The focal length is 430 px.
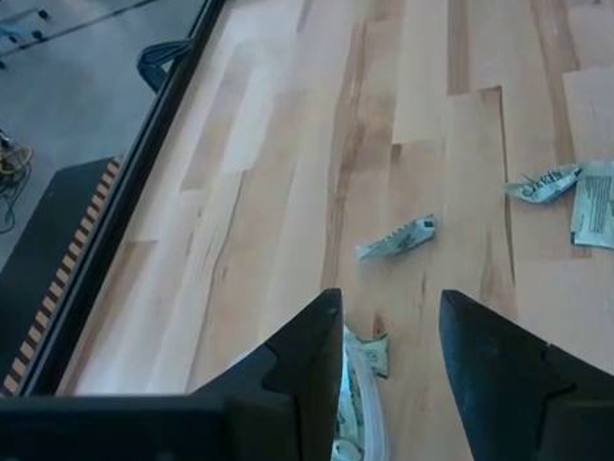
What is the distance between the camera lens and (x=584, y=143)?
0.263 m

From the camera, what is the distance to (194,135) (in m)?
0.471

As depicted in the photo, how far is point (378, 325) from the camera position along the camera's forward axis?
26.8 centimetres

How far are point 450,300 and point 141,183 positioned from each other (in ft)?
1.386

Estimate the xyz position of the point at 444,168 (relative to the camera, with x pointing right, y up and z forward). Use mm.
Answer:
(101, 45, 304)

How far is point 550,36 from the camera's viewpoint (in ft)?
1.054

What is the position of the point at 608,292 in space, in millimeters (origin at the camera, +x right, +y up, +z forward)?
(165, -34, 214)

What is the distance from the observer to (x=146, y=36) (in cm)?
294.9

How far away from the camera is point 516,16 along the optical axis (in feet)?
1.144

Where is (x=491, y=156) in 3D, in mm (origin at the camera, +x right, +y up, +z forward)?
(132, 52, 291)

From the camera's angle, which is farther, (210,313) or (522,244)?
(210,313)

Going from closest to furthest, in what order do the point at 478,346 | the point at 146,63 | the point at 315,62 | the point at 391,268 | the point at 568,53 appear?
the point at 478,346 → the point at 391,268 → the point at 568,53 → the point at 315,62 → the point at 146,63

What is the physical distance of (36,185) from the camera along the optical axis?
2484 millimetres

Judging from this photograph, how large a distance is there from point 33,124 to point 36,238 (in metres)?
1.130

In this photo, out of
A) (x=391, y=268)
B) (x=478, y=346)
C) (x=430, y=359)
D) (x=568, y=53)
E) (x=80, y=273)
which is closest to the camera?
(x=478, y=346)

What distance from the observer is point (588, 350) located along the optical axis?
0.676 ft

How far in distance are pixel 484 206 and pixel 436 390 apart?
123 millimetres

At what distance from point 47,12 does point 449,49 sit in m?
4.625

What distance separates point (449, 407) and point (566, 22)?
311 mm

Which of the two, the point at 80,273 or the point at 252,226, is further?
the point at 80,273

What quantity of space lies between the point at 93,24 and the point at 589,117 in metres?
3.954

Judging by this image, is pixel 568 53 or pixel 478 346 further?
pixel 568 53

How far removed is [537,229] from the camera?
0.250 meters
